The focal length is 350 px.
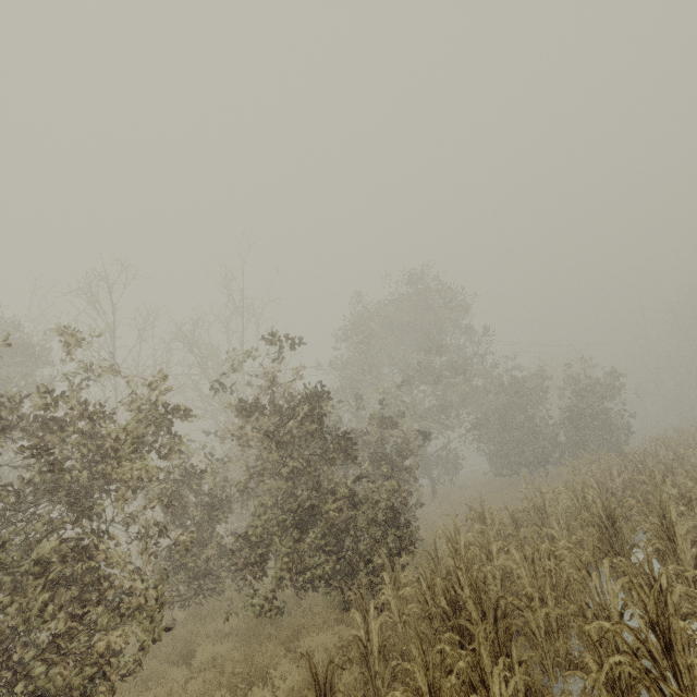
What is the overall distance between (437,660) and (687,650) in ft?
9.98

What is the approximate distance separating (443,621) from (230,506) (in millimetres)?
5968

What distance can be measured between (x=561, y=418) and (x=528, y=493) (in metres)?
9.13

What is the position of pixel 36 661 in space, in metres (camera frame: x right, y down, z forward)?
(-3.46, 3.47, 3.86)

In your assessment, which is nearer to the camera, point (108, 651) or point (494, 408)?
point (108, 651)

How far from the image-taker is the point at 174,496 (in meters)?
7.73

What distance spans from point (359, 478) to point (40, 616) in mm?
5589

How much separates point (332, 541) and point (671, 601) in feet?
19.7

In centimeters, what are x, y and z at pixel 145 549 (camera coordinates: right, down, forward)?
(-323, 319, 554)

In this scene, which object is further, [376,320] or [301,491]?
[376,320]

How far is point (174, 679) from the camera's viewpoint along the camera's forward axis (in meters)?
6.27

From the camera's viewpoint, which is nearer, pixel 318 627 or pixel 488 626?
pixel 488 626

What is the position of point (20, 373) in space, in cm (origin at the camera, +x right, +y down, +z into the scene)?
(-1125, 84, 1194)

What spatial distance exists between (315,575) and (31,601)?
200 inches

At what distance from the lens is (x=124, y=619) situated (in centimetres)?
500

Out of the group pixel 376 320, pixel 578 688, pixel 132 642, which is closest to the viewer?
pixel 578 688

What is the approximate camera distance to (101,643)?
4273 mm

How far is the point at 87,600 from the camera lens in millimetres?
4312

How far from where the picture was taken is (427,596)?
5324mm

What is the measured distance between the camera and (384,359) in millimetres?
21859

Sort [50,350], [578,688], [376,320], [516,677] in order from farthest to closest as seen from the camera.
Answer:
1. [376,320]
2. [50,350]
3. [578,688]
4. [516,677]

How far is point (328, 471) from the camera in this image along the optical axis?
27.6ft

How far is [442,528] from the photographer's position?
13031 millimetres
